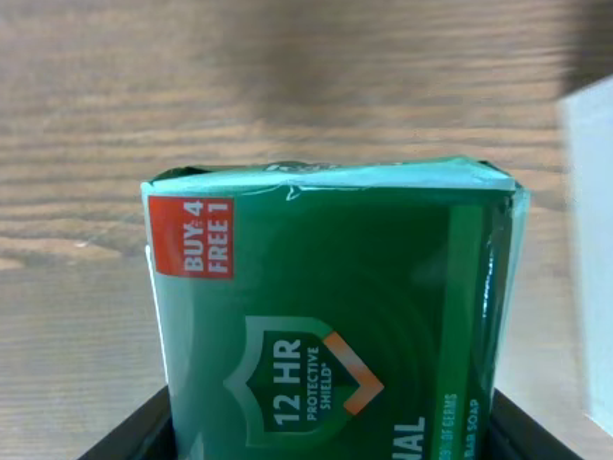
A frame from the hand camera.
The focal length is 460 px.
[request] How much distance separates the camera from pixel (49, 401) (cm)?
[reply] 27.7cm
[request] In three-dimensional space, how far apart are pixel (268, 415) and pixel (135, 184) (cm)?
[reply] 22.8cm
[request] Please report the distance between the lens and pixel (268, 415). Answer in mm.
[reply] 67mm
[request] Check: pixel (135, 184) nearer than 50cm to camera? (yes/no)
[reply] Yes
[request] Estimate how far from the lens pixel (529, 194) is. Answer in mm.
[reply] 258mm
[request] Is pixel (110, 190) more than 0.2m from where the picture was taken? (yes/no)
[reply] Yes
